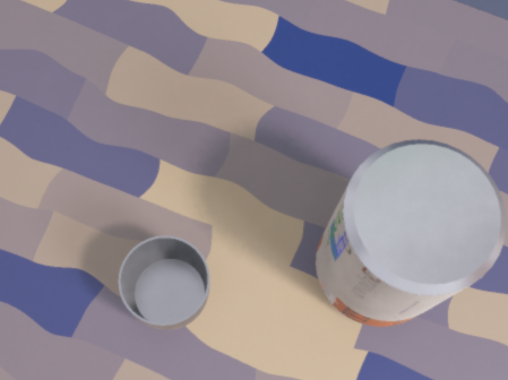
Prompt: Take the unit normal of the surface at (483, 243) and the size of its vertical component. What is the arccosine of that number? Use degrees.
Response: 0 deg.

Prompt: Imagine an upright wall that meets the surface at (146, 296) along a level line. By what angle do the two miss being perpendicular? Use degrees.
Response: 0 deg.

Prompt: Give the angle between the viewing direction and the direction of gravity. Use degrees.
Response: 19 deg.

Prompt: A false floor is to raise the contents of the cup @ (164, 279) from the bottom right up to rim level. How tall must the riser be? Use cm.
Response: 3.8 centimetres.

